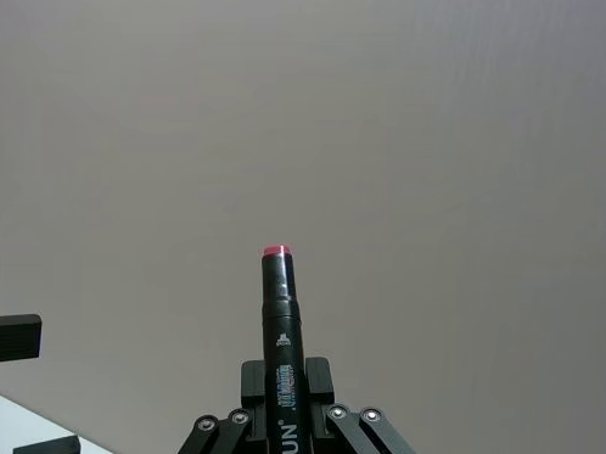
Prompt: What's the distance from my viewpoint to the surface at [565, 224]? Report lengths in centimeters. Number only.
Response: 30.3

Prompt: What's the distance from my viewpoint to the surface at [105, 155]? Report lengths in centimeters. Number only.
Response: 43.7

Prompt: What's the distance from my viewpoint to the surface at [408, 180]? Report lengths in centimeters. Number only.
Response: 33.8

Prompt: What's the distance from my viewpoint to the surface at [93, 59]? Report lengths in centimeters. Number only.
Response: 44.4

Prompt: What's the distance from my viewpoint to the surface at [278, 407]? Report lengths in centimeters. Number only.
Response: 14.4

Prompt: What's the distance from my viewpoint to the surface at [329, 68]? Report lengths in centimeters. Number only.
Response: 36.1

